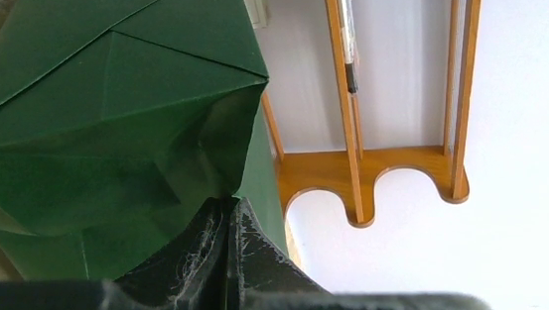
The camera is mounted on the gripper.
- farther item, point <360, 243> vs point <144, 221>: point <360, 243>
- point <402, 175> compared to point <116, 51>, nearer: point <116, 51>
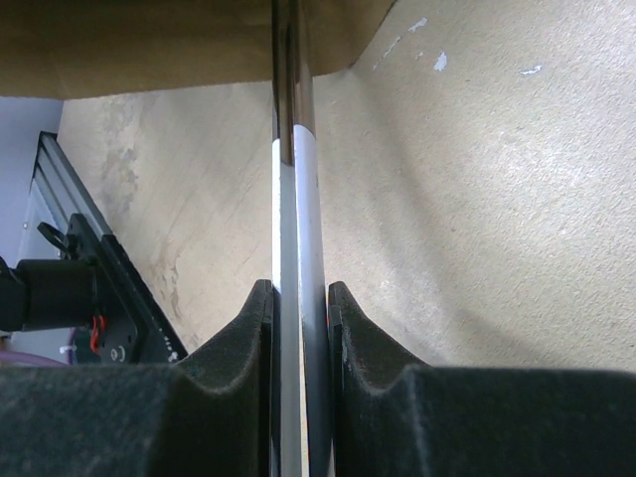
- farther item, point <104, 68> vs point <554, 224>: point <104, 68>
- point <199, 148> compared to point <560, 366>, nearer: point <560, 366>
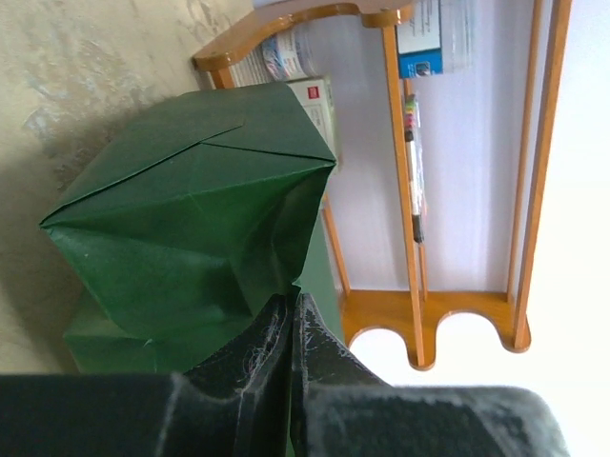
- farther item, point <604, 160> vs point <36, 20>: point <604, 160>
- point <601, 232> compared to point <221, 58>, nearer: point <221, 58>
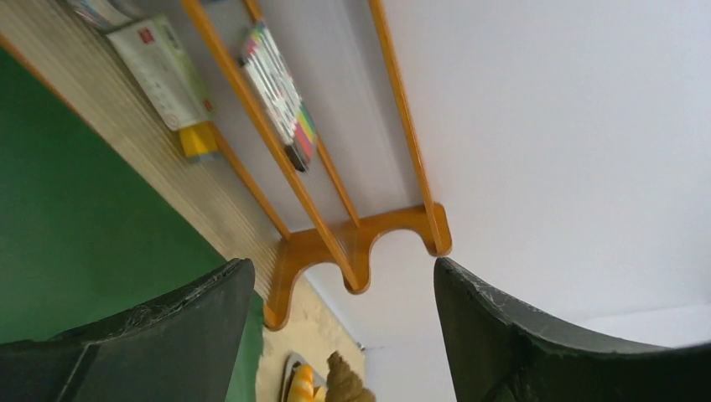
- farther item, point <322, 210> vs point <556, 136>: point <322, 210>
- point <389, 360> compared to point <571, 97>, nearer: point <571, 97>
